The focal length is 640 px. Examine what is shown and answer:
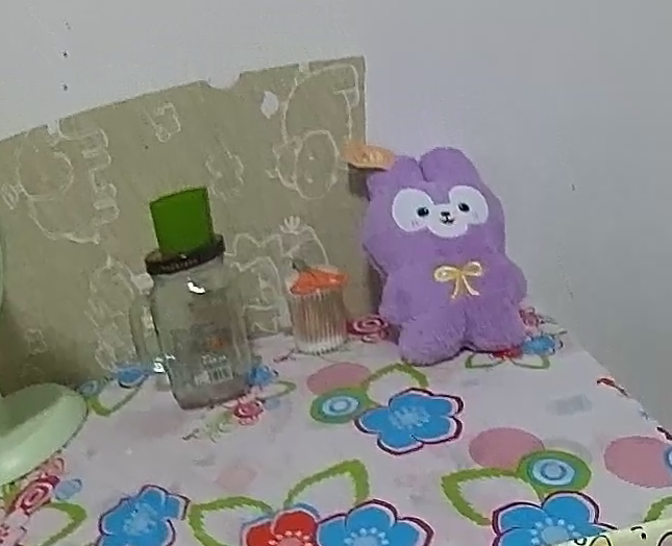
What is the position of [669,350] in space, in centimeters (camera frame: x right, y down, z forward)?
(44.7, 9.0, 78.3)

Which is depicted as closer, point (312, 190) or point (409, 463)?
point (409, 463)

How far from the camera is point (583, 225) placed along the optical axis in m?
0.721

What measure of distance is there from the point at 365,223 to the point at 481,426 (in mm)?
253

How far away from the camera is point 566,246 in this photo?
28.60 inches

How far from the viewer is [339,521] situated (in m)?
0.388

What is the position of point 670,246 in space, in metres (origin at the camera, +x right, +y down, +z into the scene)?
(0.411, -0.052, 0.737)

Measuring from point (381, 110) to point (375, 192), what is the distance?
0.094 meters

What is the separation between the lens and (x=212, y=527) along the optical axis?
406mm

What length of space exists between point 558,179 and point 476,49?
0.589 feet

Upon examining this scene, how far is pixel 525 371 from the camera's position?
1.775ft

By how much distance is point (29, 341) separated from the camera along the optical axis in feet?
2.246

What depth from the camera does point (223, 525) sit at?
406mm

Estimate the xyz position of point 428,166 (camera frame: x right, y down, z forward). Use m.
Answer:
(0.089, -0.111, 0.655)

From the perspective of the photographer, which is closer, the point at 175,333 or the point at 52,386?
the point at 175,333

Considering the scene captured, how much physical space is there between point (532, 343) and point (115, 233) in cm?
44.9

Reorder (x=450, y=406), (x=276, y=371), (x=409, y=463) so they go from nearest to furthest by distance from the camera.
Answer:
(x=409, y=463)
(x=450, y=406)
(x=276, y=371)

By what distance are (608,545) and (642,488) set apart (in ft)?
0.636

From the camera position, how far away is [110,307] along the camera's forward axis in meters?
0.690

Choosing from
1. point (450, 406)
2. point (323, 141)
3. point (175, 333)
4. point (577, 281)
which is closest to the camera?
point (450, 406)

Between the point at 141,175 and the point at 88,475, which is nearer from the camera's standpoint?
the point at 88,475

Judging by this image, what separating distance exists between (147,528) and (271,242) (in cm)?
35.0

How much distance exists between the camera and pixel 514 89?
0.670 meters
